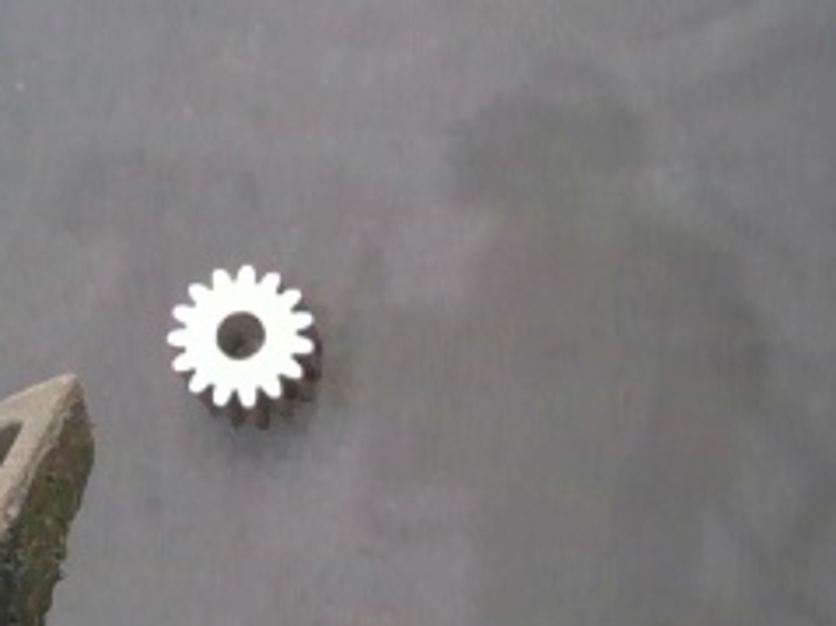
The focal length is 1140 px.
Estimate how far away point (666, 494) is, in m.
0.34
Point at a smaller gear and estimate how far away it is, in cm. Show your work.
Location: (250, 358)
Edge pixels: (191, 384), (302, 305)
Size in pixels = √((302 − 191)² + (384 − 305)²) = 136 px
Actual size ≈ 3.9 cm
Depth = focal length × actual size / size in pixels = 1140 × 3.9 / 136 = 32.7 cm
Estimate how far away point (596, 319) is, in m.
0.35
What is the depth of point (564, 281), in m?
0.35
